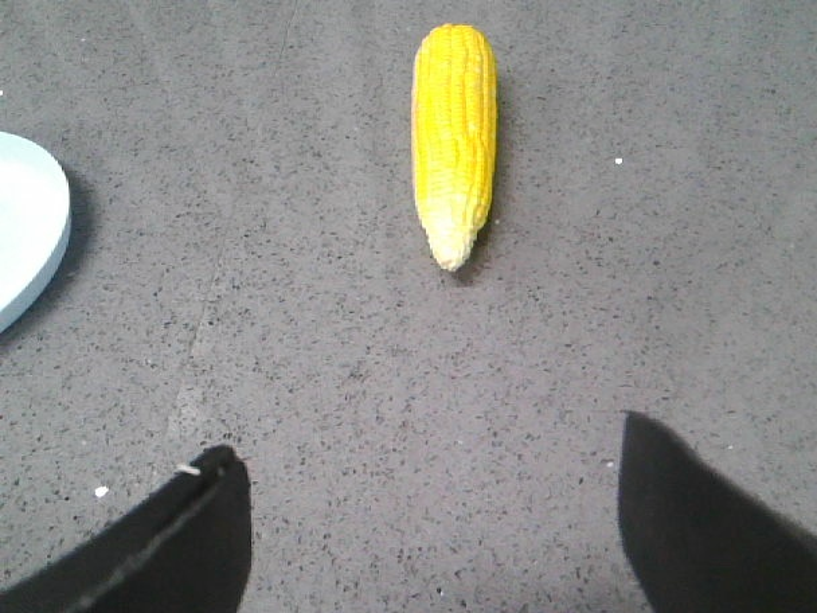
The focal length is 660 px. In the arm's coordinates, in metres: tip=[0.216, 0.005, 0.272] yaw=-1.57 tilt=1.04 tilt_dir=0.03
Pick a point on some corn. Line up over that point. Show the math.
Corn: pixel (454, 61)
Spot straight below the gripper: below the picture
Offset right in the picture ~ 0.007 m
Offset up in the picture ~ 0.308 m
Picture right, in the arm's axes = (cos(yaw), sin(yaw)) = (cos(-1.57), sin(-1.57)) = (0.001, -1.000)
Picture up, in the arm's axes = (-sin(yaw), cos(yaw)) = (1.000, 0.001)
Move = offset right * picture right + offset up * picture up = 0.007 * (0.001, -1.000) + 0.308 * (1.000, 0.001) = (0.308, -0.007) m
Goal = tip + move = (0.216, 0.005) + (0.308, -0.007) = (0.524, -0.002) m
Length of the move = sqrt(0.308**2 + (-0.007)**2) = 0.308 m
Lined up already (within 0.02 m)? 0.308 >= 0.02, so no
